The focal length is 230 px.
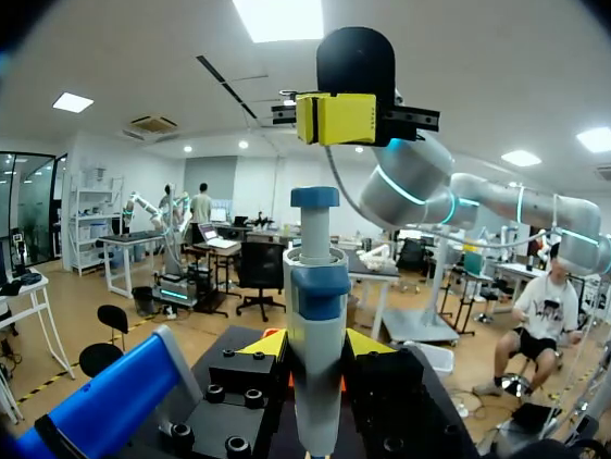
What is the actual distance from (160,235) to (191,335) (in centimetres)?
167.2

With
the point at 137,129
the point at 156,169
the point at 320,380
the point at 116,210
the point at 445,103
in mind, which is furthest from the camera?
the point at 156,169

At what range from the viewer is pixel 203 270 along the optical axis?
2.529 m

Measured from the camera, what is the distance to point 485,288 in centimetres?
307.0

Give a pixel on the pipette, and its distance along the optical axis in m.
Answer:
[314, 333], 0.073 m

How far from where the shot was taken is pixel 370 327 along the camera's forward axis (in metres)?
2.310

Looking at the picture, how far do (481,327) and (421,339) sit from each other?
126.6 centimetres

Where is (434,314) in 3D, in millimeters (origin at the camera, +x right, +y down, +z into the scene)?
(1432, 934, 2154)

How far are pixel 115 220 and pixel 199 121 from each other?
8.596ft

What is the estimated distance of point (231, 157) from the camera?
217.58 inches

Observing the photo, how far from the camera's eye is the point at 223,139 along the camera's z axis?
410.6cm

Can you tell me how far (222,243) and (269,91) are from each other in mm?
1898

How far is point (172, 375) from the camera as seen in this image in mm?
209

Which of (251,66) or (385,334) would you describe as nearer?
(251,66)

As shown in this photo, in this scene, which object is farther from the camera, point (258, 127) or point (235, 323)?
point (258, 127)

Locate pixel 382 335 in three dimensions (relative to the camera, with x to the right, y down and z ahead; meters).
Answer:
(0.805, 1.112, 2.155)

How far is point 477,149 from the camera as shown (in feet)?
9.823

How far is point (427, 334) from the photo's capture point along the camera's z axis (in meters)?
1.926
